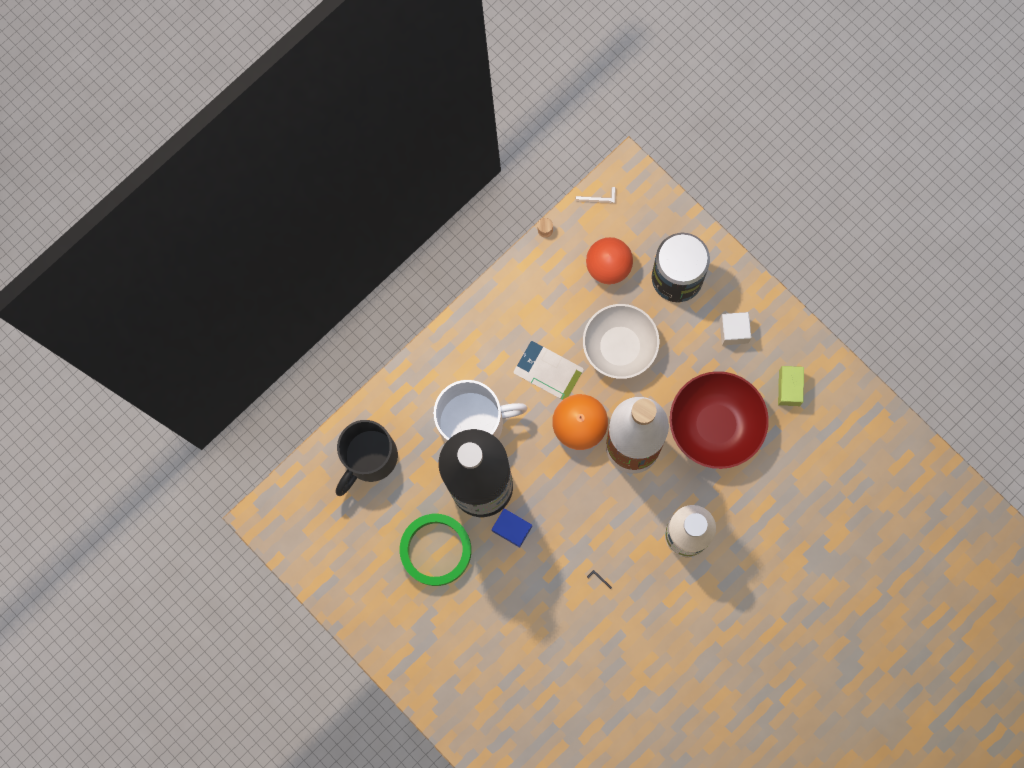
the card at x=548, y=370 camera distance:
7.4 feet
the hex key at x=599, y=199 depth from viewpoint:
7.6 feet
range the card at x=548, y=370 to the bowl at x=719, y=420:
0.8 feet
